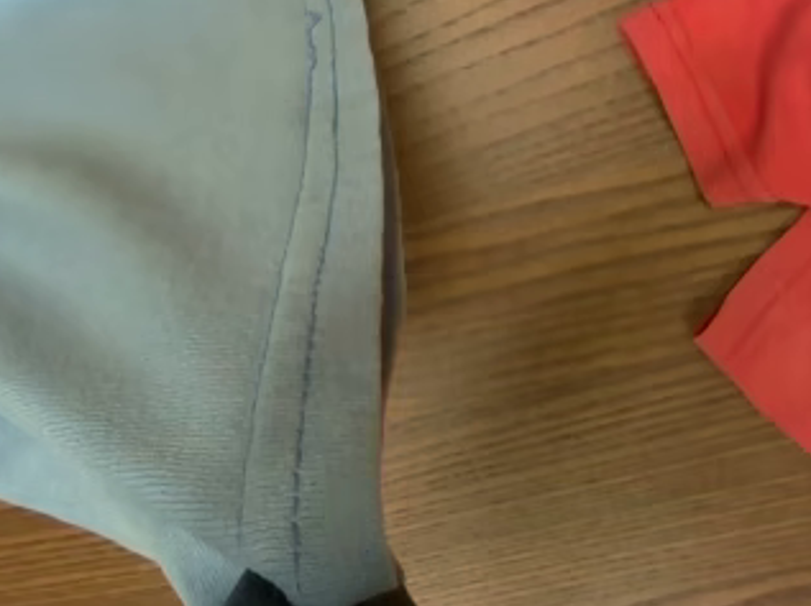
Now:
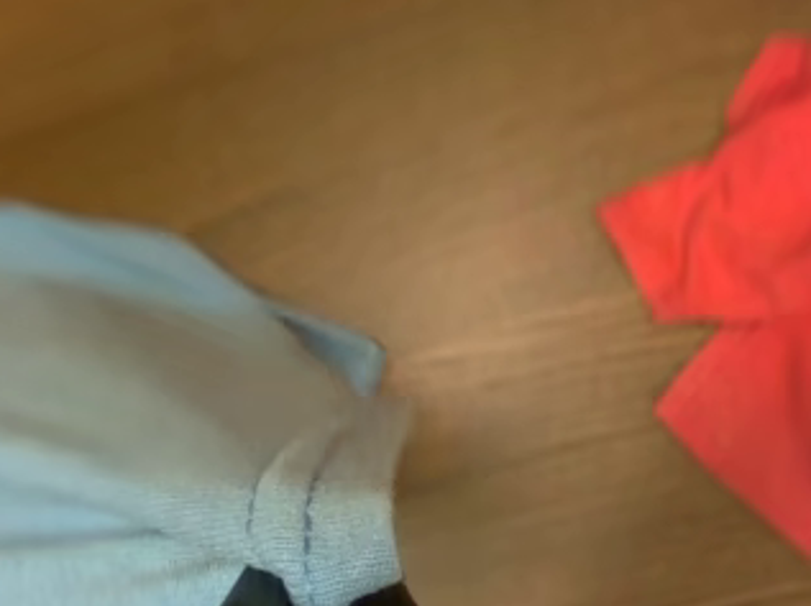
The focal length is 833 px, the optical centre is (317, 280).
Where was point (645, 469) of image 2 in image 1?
[678, 414]
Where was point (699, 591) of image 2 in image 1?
[741, 572]
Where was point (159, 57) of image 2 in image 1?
out of view
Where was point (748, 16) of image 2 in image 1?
out of view
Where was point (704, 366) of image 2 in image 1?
[777, 270]
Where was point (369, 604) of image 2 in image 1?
on the gripper
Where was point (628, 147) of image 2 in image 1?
out of view
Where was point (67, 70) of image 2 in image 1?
out of view
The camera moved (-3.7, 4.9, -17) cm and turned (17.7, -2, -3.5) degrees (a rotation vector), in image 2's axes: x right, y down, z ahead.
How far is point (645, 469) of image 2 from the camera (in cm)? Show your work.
Match in image 1: (678, 414)
Lens distortion: small
Corrected for the turn = (678, 414) rotated by (-17.7, 2, 3.5) degrees = (738, 733)
Disparity in y = 733 - 469 = 264 px
Pixels from centre = 733 - 280 = 453 px
Depth = (focal length · move down - pixels from centre · move ahead) / disparity = (833 · 4.9 - 453 · (-17)) / 264 = (4081.7 - (-7701)) / 264 = 11782.7 / 264 = 44.6 cm
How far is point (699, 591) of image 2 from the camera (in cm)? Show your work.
Match in image 1: (741, 572)
Lens distortion: small
Corrected for the turn = (741, 572) rotated by (-17.7, 2, 3.5) degrees = (833, 953)
Disparity in y = 953 - 591 = 362 px
Pixels from centre = 953 - 280 = 673 px
Depth = (focal length · move down - pixels from centre · move ahead) / disparity = (833 · 4.9 - 673 · (-17)) / 362 = (4081.7 - (-11441)) / 362 = 15522.7 / 362 = 42.9 cm
